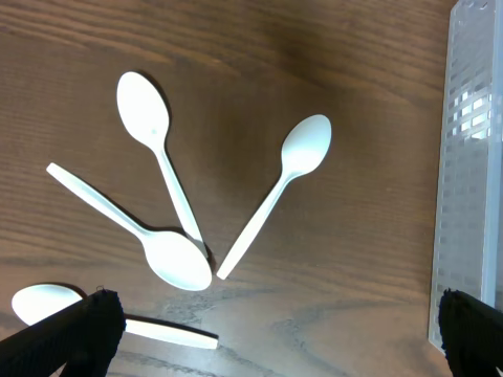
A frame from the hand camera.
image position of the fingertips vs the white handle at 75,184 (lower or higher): Lower
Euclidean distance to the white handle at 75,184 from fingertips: 0.257 m
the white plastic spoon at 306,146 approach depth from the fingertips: 0.218 m
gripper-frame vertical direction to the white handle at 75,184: Down
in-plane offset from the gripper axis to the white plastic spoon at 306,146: Right: 0.026 m and down: 0.027 m
